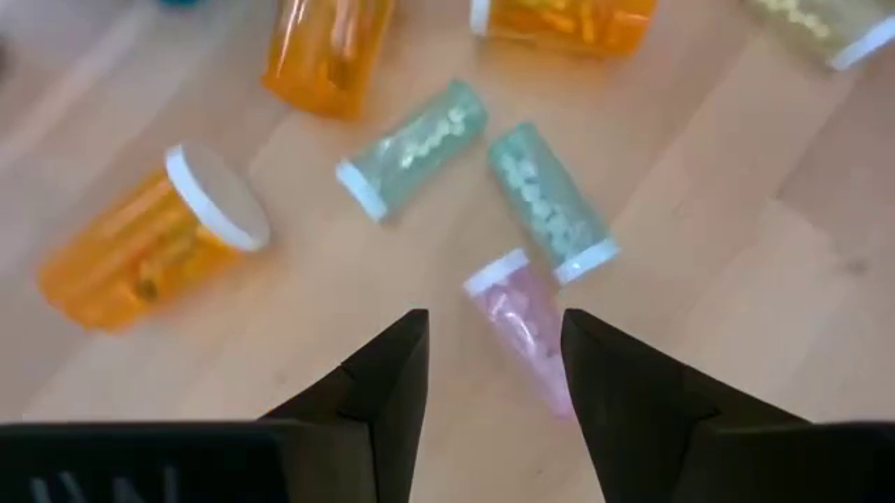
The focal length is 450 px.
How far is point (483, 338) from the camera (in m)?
0.188
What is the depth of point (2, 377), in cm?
18.3
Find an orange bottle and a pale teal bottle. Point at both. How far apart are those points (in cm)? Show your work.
Orange bottle: at (330, 30), depth ≈ 17.0 cm
Pale teal bottle: at (389, 169), depth ≈ 17.5 cm
Difference in the image plane ≈ 5.7 cm
Depth difference = 17.5 - 17.0 = 0.5 cm
Total distance = sqrt(difference in the image plane^2 + depth difference^2) = sqrt(5.7^2 + 0.5^2) = 5.7 cm
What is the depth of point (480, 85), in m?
0.202
